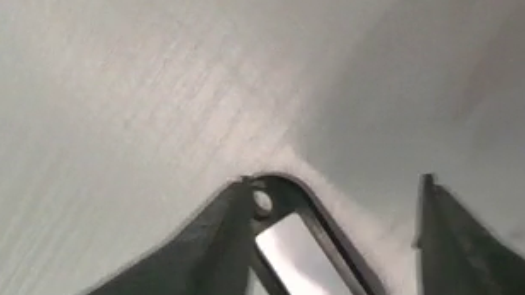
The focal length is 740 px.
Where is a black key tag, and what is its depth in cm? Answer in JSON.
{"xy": [307, 265], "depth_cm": 17.4}
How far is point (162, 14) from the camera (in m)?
0.169
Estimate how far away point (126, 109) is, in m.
0.177
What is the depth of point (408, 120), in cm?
16.1
